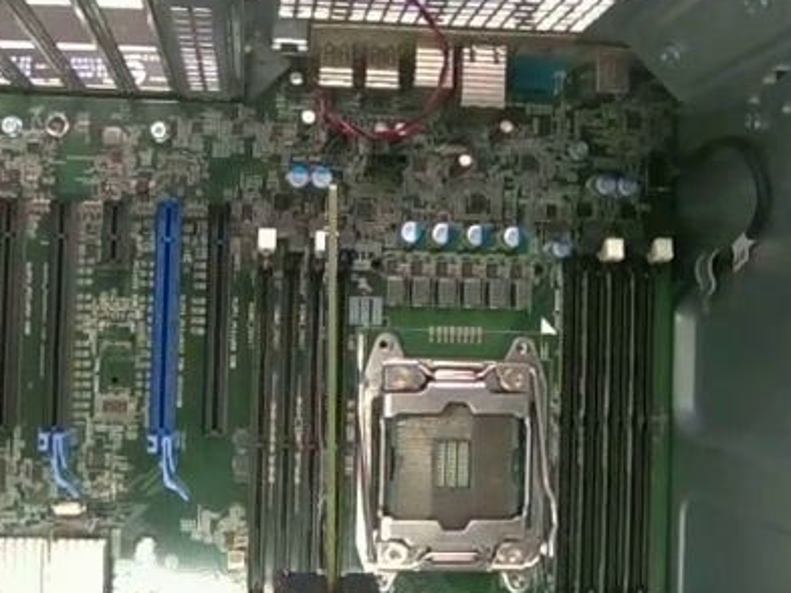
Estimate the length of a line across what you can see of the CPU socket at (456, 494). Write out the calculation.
True size: about 8.2 cm
Endpoints: (456, 362), (456, 569)
Apparent size = 569 - 362 = 207 px
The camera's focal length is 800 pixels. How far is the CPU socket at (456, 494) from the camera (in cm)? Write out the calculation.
Distance = focal length * true size / apparent size = 800 * 8.2 / 207 = 31.7 cm
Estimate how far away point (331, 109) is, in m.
0.317
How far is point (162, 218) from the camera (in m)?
0.310
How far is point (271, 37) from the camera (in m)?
0.294
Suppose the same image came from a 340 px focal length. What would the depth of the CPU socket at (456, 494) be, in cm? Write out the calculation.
Distance = focal length * true size / apparent size = 340 * 8.2 / 207 = 13.5 cm
